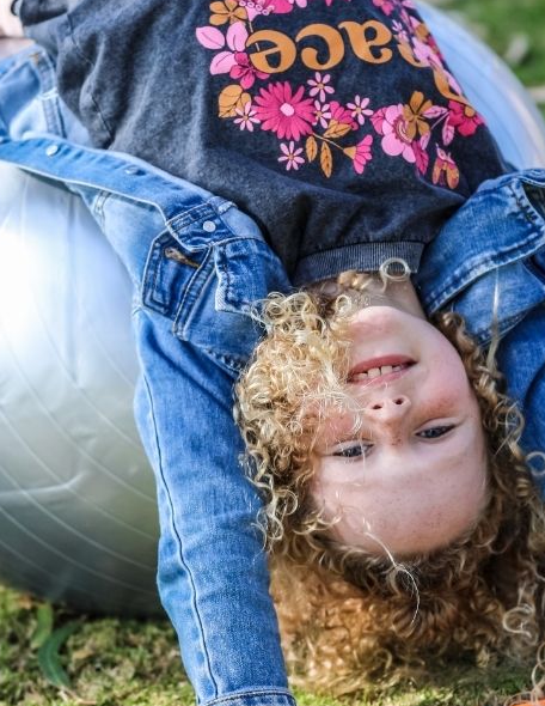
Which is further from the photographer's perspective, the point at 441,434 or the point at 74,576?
the point at 74,576

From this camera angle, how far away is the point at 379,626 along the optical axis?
328 centimetres

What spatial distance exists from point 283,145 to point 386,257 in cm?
31

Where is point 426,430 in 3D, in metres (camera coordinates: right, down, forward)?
(0.29, 0.14, 3.01)

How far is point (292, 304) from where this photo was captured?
3098 mm

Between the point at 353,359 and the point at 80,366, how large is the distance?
1.93ft

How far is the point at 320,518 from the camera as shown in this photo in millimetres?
3040

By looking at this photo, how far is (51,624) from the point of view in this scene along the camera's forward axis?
3712 millimetres

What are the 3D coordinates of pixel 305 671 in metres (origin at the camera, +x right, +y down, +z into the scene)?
(0.07, 0.68, 3.43)

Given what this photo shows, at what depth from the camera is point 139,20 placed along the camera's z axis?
3423mm

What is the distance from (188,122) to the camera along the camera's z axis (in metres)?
3.30

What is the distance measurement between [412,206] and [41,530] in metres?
1.04

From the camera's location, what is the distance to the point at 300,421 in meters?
2.97

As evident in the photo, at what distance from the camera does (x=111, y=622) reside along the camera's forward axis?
147 inches

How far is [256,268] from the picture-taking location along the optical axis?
3.12 m

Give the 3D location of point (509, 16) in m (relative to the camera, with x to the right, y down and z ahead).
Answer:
(1.06, -1.50, 7.15)

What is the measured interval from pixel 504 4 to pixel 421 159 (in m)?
4.23

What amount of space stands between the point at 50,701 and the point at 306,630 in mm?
579

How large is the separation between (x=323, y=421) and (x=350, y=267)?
1.22 ft
